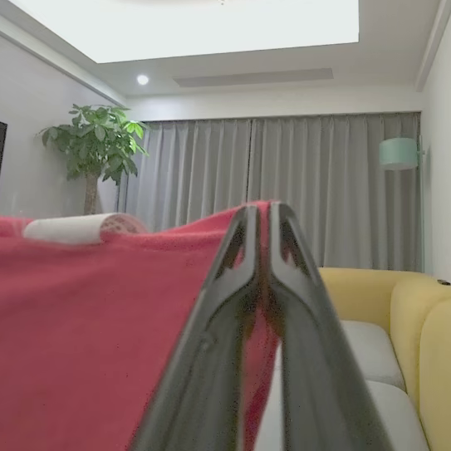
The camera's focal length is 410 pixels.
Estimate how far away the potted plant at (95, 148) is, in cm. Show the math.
Actual size: about 67.6 cm
Opposite edges: (67, 172), (130, 120)
Apparent size = sqrt((130 - 67)^2 + (172 - 120)^2) = 82 px
Depth = focal length * actual size / apparent size = 410 * 67.6 / 82 = 338.0 cm
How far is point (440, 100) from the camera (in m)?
2.767
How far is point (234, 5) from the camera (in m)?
2.901
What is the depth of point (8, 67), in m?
2.902
